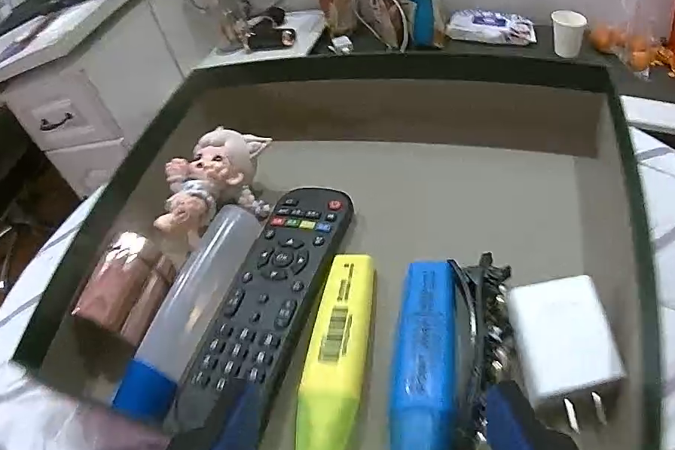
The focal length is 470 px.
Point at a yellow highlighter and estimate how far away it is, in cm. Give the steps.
Location: (334, 370)
Endpoints: (307, 356), (365, 366)
Size in pixels = √((365 - 307)² + (366 - 356)²) = 59 px
Physical size ≈ 2.6 cm
Depth = focal length × physical size / size in pixels = 470 × 2.6 / 59 = 20.7 cm
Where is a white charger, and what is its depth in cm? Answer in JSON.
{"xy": [568, 353], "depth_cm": 17.2}
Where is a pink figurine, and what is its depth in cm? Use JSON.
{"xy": [221, 169], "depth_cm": 23.8}
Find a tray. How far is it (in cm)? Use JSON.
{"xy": [459, 152], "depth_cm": 27.7}
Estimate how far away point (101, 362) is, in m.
0.231
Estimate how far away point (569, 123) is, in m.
0.255
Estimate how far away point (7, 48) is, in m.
0.757
